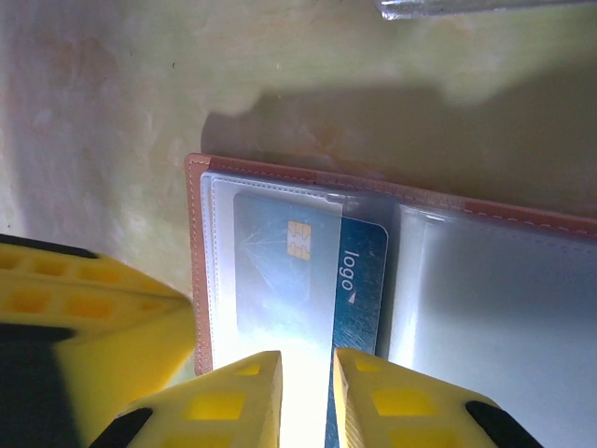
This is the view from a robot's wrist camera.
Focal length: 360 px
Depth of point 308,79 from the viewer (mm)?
105 millimeters
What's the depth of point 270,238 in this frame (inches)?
4.6 inches
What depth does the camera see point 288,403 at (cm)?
13.3 centimeters
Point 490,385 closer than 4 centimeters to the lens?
no
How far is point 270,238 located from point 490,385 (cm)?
7.2 centimeters
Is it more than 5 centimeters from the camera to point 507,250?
yes
